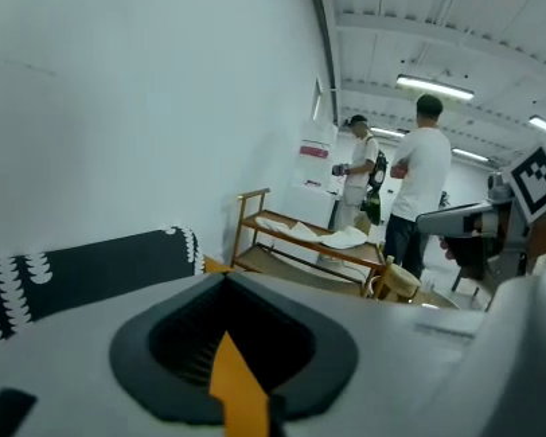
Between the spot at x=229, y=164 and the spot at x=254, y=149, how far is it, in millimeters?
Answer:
276 mm
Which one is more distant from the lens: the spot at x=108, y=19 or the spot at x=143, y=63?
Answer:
The spot at x=143, y=63
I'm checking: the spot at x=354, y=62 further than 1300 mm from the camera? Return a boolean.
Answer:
True
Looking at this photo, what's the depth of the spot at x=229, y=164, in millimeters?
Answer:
869 mm
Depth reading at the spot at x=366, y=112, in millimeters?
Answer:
4387 mm
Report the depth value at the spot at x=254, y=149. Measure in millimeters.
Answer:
1086 mm
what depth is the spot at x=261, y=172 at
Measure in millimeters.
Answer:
1280 mm
